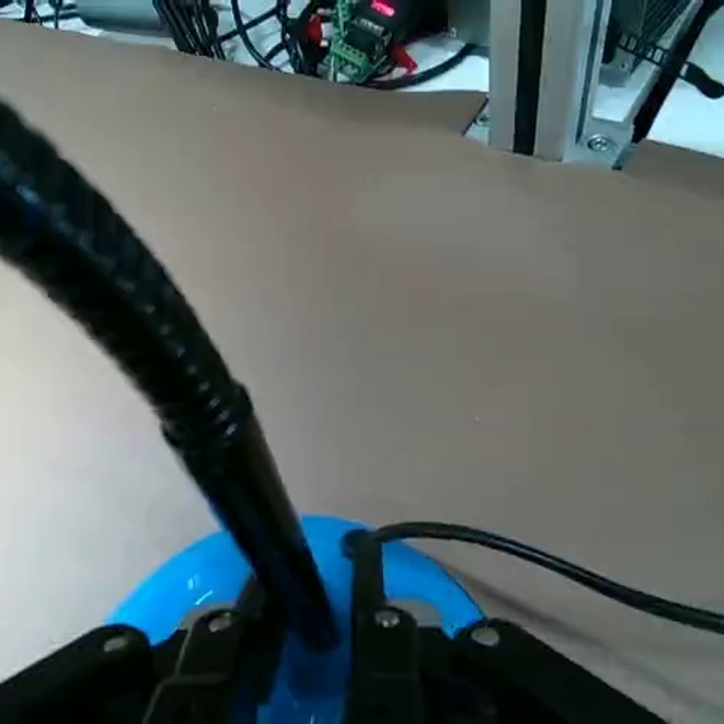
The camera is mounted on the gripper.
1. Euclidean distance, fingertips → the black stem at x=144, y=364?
Roughly 11.0 centimeters
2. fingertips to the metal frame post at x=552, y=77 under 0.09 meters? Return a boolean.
False
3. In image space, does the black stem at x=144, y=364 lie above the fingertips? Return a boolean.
True
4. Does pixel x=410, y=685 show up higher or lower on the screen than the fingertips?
Lower
